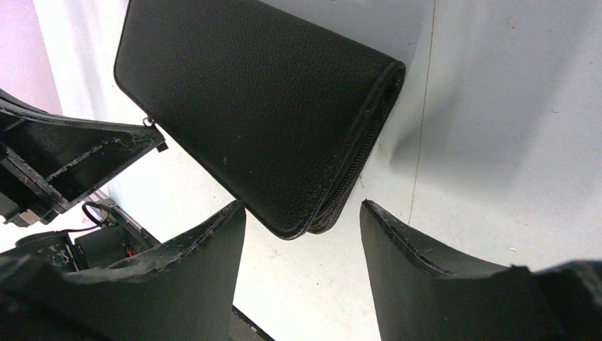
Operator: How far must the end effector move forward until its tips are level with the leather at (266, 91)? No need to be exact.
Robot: 5 centimetres forward.
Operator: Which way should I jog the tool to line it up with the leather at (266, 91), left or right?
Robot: I'm going with left.
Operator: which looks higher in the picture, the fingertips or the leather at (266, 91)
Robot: The leather at (266, 91) is higher in the picture.
